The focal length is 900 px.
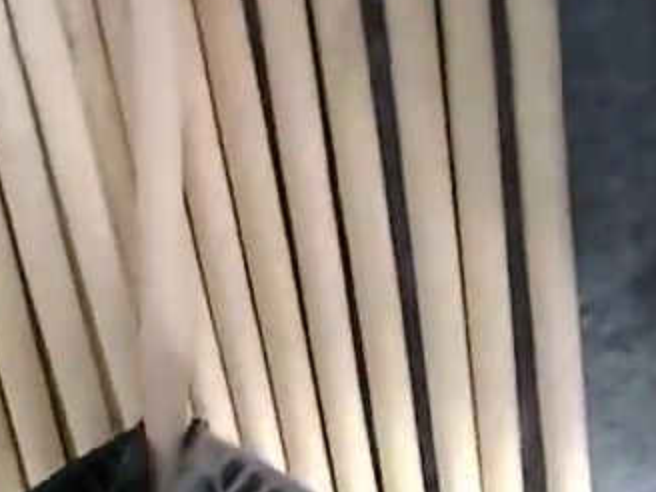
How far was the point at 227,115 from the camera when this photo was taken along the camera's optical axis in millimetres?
113

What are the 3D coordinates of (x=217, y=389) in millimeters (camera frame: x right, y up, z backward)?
(-15, -20, -124)

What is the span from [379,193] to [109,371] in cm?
4.4

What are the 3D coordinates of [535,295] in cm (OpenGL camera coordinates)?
(2.7, -0.7, -12.3)

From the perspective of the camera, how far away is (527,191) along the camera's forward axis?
119 millimetres

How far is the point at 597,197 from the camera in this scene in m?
0.121

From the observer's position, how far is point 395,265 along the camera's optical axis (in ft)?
0.399

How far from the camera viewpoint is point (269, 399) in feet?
0.412

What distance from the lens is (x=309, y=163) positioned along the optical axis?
0.116 metres

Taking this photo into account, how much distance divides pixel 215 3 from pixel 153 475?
0.063 metres

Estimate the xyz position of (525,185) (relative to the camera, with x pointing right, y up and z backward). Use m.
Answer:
(0.024, 0.007, -0.119)

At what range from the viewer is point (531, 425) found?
13.0cm

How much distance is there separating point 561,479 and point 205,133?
69 millimetres

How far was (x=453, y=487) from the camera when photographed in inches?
5.07

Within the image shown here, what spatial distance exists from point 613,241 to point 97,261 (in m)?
0.067

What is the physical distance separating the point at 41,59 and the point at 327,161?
0.038 m

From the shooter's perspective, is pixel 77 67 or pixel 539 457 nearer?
pixel 77 67

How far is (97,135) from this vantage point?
0.113m

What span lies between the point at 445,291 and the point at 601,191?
0.023 metres
